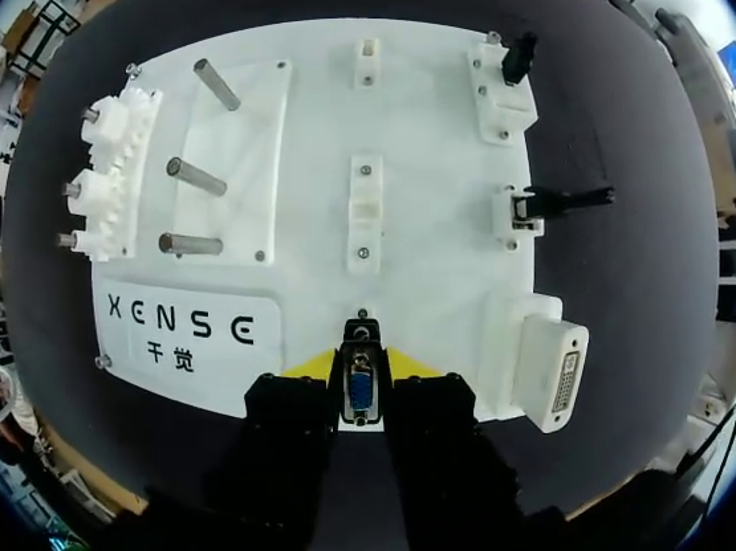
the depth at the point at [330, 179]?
Approx. 13.2cm.
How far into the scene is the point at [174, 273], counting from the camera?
Approx. 13.2cm.
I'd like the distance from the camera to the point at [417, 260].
Approx. 13.6cm.
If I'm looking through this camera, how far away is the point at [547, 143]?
Approx. 14.1cm.
